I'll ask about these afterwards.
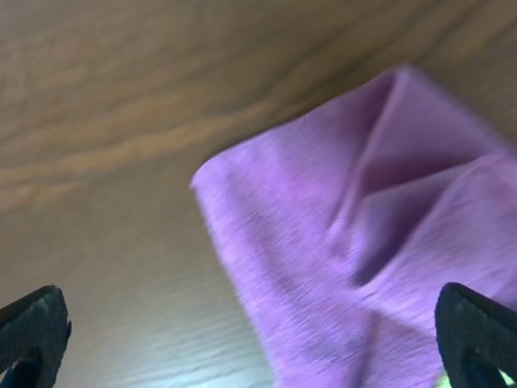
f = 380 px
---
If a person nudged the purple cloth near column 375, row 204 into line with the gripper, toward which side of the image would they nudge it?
left
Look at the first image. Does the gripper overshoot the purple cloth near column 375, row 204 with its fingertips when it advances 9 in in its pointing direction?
yep
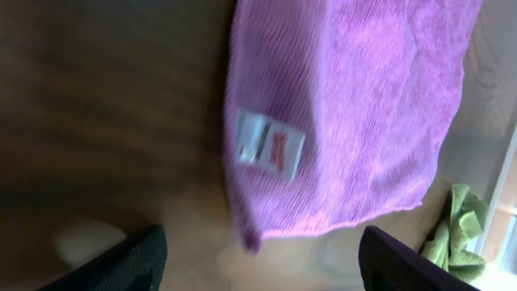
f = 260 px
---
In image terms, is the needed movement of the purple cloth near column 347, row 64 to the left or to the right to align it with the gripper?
left
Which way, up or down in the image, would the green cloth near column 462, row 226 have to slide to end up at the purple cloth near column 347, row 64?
up
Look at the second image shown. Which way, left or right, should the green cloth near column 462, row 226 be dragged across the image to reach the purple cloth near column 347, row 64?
left
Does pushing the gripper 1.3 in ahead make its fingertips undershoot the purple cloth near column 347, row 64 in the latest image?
yep
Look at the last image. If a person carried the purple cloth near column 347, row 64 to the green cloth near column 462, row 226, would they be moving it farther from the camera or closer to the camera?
farther
